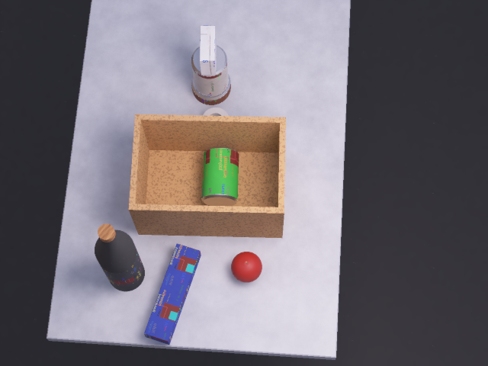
<question>Distance from the can at [220, 176] to the bottle at [119, 258], in feet? A rough figure will do. Answer in a sentence.</question>
<answer>It comes to 1 foot.</answer>
<question>How far from the camera would you say the box at [207, 50] is, in feet? A rough figure will do. Answer in a sentence.</question>
<answer>The camera is 7 feet from the box at [207, 50].</answer>
<question>I want to know how far the can at [220, 176] is from the camera. Measure in feet. A rough figure will do. Tell me briefly.</question>
<answer>Approximately 7 feet.</answer>
<question>Give me the depth of the bottle at [119, 258]. Measure in feet. A rough figure will do. Tell me briefly.</question>
<answer>About 6 feet.</answer>
<question>Roughly how far is the box at [207, 50] from the surface at [89, 296] in the actual scene, in feet? A rough figure will do. Tell me briefly.</question>
<answer>Looks like 2 feet.</answer>
